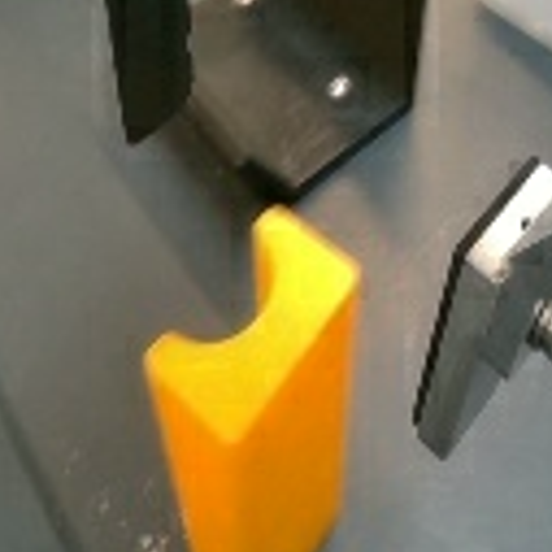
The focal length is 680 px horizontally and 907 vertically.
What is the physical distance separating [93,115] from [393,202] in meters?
0.16

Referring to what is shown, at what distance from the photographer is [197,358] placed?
156mm

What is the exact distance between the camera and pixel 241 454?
5.91 inches

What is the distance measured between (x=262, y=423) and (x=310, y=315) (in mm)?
23

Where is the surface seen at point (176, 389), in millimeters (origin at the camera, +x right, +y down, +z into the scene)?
(-23, 19, 153)

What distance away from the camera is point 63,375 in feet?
0.90

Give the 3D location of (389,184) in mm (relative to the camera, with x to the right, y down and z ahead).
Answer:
(52, -31, 323)

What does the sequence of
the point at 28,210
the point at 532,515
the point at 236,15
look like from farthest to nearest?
the point at 236,15, the point at 28,210, the point at 532,515

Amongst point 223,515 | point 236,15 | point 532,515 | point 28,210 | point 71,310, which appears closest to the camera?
point 223,515

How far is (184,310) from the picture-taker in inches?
11.41

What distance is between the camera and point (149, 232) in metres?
0.31

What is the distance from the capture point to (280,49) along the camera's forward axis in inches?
14.27

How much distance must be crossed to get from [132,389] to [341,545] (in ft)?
0.32

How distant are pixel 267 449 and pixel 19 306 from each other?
17.4cm

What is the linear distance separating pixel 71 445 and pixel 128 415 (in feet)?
0.08

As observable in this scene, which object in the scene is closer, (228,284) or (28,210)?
(228,284)

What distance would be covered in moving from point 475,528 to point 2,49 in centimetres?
31.3

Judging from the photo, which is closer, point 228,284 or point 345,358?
point 345,358

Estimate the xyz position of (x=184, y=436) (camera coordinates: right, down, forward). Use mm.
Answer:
(-22, 29, 162)

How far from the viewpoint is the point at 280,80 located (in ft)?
1.15

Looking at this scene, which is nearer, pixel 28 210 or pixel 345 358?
pixel 345 358

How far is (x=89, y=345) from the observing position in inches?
11.11

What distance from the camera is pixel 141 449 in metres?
0.26
